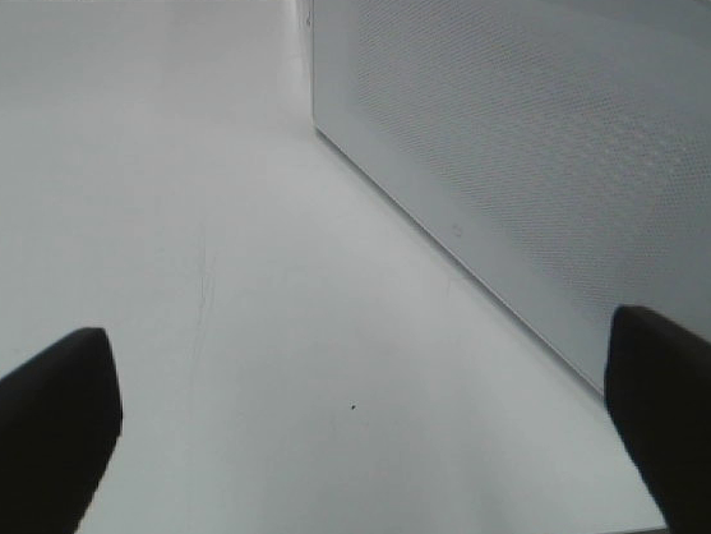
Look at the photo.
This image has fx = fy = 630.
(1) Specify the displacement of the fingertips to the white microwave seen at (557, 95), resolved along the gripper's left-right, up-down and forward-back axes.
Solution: Using the gripper's own axes, the move from the fingertips to the white microwave seen at (557, 95) is 9.8 cm to the right, 1.4 cm up and 21.1 cm forward.
